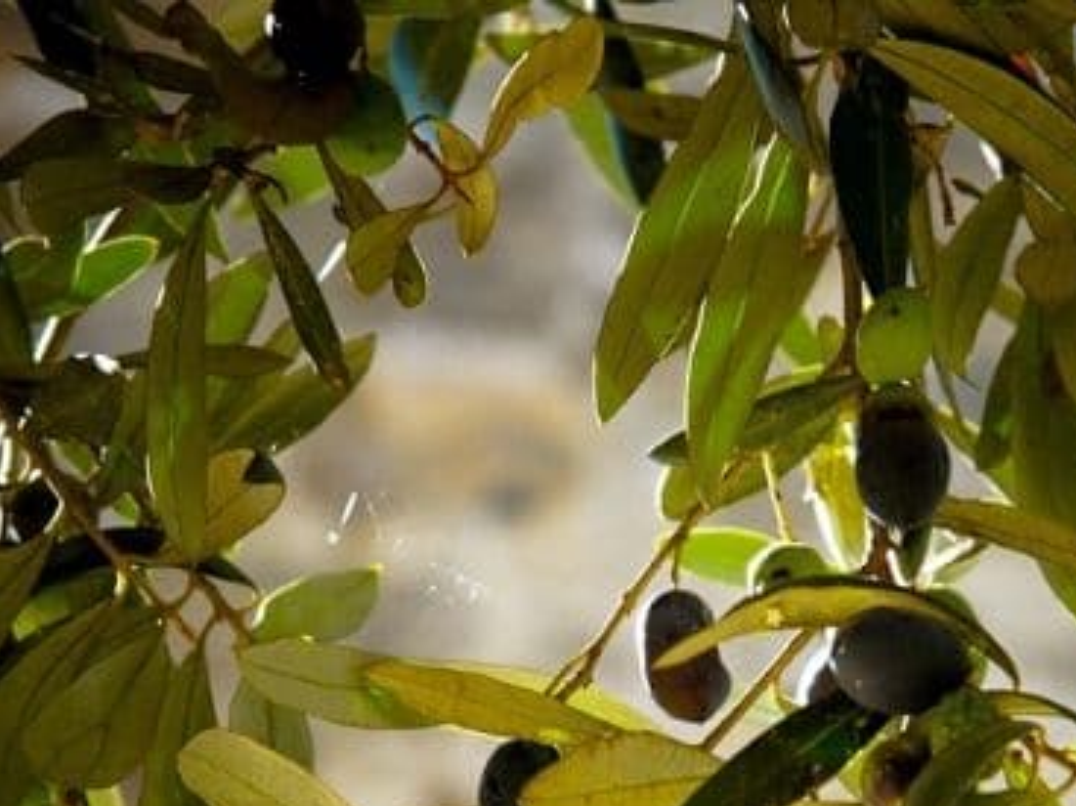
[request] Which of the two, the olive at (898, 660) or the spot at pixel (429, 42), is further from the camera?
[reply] spot at pixel (429, 42)
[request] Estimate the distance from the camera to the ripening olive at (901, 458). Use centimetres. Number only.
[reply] 54.9
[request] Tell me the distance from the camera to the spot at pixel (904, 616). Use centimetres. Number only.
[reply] 52.7
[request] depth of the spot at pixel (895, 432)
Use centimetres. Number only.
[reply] 55.1
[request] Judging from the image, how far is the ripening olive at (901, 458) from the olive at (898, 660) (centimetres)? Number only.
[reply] 4.0
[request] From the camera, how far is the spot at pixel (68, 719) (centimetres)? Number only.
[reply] 56.1
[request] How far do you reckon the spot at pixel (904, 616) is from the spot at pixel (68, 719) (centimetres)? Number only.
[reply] 12.5
